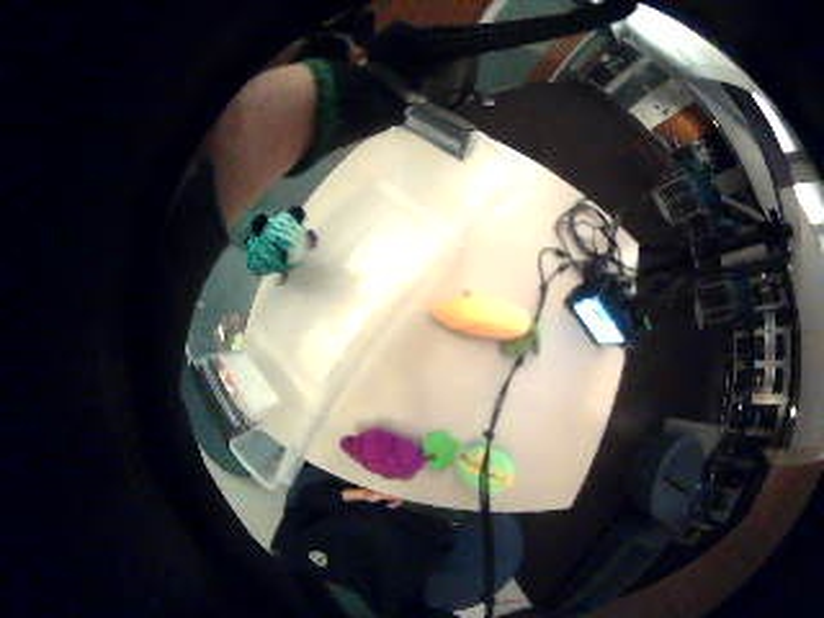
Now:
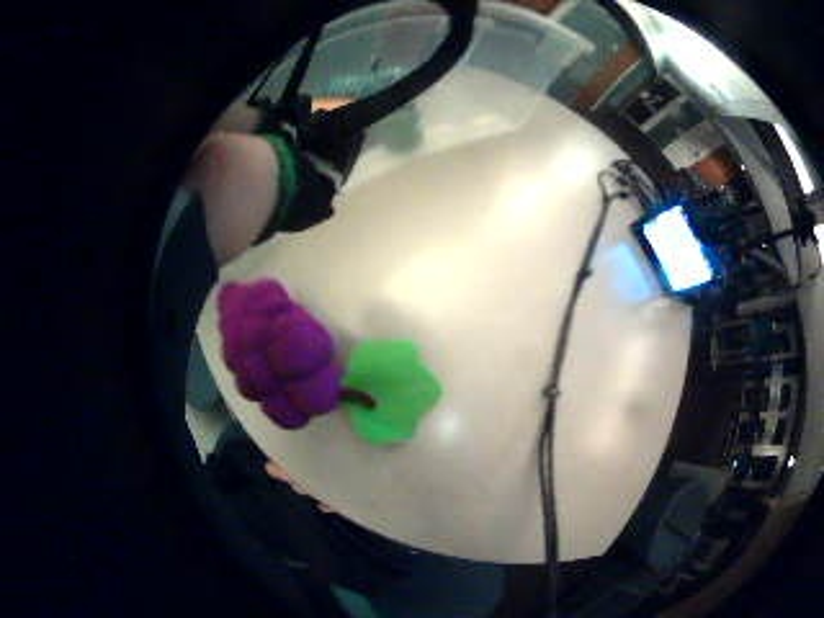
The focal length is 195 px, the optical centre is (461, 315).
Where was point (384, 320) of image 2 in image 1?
[410, 419]
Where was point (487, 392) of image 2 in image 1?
[464, 439]
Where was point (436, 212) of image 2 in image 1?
[419, 354]
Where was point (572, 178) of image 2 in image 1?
[511, 278]
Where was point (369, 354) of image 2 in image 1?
[409, 437]
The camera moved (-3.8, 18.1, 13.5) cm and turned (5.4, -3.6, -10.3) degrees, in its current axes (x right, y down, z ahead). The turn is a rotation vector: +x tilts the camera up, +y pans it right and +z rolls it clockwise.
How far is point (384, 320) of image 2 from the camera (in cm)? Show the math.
In image 1: (410, 419)
Lens distortion: too large to triangulate
Depth by eye ≈ 14.9 cm
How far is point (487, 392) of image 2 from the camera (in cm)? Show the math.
In image 1: (464, 439)
Lens distortion: too large to triangulate
Depth by eye ≈ 14.5 cm
